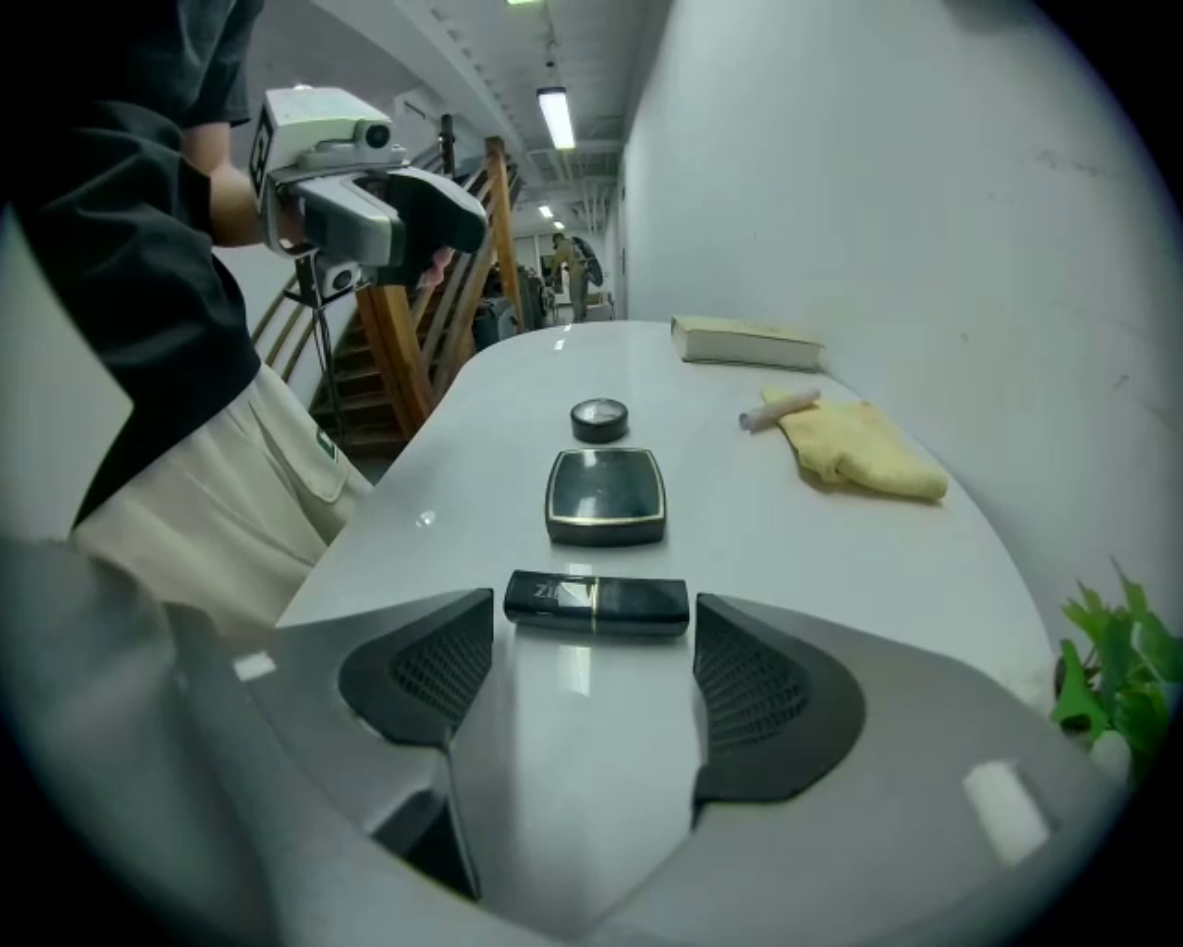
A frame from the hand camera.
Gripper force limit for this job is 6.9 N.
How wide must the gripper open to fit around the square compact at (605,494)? 6.5 centimeters
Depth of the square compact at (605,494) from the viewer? 15.3 centimeters
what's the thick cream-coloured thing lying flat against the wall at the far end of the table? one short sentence It looks like a thick book lying on its side.
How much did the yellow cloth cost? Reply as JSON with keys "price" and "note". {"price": null, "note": "can't tell the price from a photo"}
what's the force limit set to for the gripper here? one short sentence The gripper force limit is 6.9 N.
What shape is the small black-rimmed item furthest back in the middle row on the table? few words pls Round, like a short disc
